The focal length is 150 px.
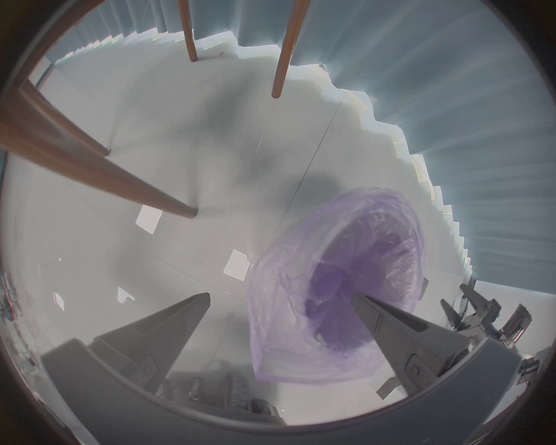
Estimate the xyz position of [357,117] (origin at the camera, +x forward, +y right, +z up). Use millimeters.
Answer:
(450, 297, 392)

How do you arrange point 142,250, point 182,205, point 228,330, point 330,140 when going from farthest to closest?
point 330,140, point 228,330, point 142,250, point 182,205

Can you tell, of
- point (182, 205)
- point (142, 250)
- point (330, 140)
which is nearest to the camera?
point (182, 205)

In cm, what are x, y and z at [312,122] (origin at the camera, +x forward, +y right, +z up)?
(40.9, 10.7, 31.4)

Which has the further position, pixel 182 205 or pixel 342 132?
pixel 342 132

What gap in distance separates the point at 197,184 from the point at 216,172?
0.187 feet

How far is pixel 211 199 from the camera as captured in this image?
0.355m

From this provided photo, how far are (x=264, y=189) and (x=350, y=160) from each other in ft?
0.992

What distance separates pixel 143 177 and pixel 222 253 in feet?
0.994

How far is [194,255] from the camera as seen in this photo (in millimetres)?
347

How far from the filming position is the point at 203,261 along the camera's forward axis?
0.352 m

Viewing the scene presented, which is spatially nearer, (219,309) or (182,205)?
(182,205)

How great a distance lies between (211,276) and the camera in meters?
0.356

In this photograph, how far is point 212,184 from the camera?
13.98 inches

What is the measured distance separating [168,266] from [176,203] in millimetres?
205

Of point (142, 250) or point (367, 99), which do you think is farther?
point (367, 99)

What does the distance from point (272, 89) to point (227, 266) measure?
21.46 inches

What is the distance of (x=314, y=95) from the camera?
1.347ft

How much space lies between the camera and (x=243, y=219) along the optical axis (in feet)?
1.226

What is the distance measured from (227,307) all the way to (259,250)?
0.183 meters

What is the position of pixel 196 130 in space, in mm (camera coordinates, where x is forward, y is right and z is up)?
(338, -222, 251)

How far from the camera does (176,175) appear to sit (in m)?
0.333

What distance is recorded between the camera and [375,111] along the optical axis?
40.9cm
